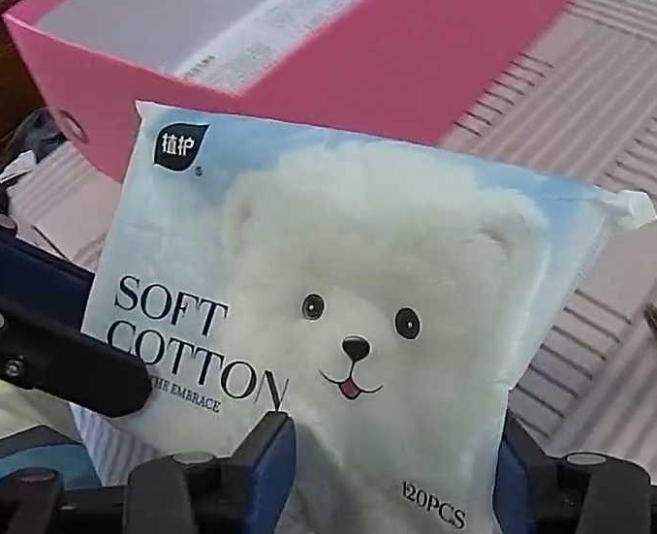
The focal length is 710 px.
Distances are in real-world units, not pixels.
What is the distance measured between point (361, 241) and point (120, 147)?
0.834ft

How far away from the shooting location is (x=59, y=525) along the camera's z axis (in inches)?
3.31

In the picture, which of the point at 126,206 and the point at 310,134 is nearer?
the point at 310,134

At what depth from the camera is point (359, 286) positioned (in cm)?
15.0

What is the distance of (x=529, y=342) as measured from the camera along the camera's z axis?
128mm

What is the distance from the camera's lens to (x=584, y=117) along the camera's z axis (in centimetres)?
37.2

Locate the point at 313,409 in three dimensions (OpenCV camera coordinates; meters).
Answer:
(-0.003, 0.031, 0.158)

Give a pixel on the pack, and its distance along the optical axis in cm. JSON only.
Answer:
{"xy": [352, 294], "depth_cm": 15.1}

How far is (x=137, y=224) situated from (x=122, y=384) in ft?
0.15

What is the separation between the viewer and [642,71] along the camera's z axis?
1.272 ft

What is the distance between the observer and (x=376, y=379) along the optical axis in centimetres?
14.6

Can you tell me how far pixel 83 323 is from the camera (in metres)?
0.20

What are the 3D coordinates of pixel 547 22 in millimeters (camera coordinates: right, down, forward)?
(136, -155, 424)

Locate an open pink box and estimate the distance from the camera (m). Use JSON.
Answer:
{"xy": [315, 49], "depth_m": 0.273}

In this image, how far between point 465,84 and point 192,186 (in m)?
0.23

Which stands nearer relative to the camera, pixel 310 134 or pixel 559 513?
pixel 559 513

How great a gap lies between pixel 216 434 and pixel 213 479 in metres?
0.07

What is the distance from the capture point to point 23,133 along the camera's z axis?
114.8 centimetres

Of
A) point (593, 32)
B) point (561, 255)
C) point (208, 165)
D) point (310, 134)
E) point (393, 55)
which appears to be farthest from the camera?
point (593, 32)
